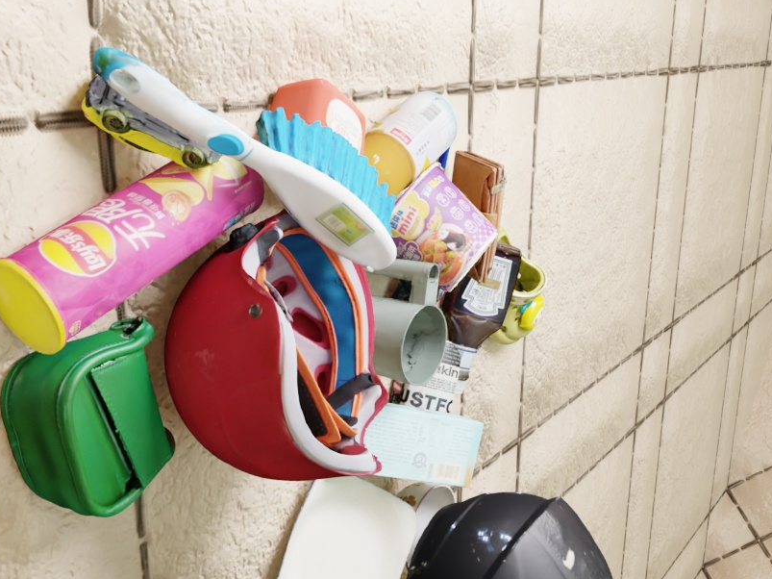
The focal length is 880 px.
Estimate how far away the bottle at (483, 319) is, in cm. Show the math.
Edge pixels: (506, 243), (460, 389)
True size ≈ 18.9 cm
Apparent size = √((506 - 460)² + (389 - 243)²) = 153 px
Distance = focal length · true size / apparent size = 880 · 18.9 / 153 = 108.7 cm
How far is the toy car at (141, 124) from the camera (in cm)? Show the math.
Edge pixels: (88, 84), (210, 164)
True size ≈ 10.6 cm
Apparent size = √((210 - 88)² + (164 - 84)²) = 146 px
Distance = focal length · true size / apparent size = 880 · 10.6 / 146 = 63.9 cm
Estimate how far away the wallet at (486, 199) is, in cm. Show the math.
Edge pixels: (477, 154), (477, 281)
True size ≈ 14.3 cm
Apparent size = 281 - 154 = 127 px
Distance = focal length · true size / apparent size = 880 · 14.3 / 127 = 99.1 cm
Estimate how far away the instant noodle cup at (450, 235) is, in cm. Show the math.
Edge pixels: (401, 193), (472, 267)
True size ≈ 10.7 cm
Apparent size = √((472 - 401)² + (267 - 193)²) = 103 px
Distance = focal length · true size / apparent size = 880 · 10.7 / 103 = 91.4 cm
